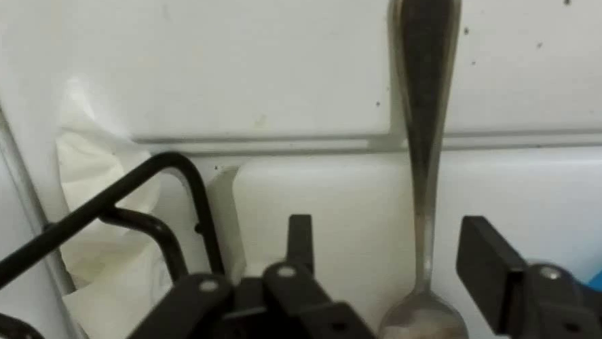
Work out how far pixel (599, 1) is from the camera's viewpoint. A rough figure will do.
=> It's roughly 17 cm from the lens.
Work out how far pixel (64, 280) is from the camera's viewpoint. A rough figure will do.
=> It's roughly 25 cm from the lens.
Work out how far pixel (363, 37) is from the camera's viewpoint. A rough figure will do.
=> It's roughly 18 cm from the lens.
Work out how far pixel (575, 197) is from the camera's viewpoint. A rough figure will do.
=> It's roughly 19 cm from the lens.
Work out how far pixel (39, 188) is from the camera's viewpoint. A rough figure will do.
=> It's roughly 22 cm from the lens.
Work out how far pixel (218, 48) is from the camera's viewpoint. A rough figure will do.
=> It's roughly 19 cm from the lens.
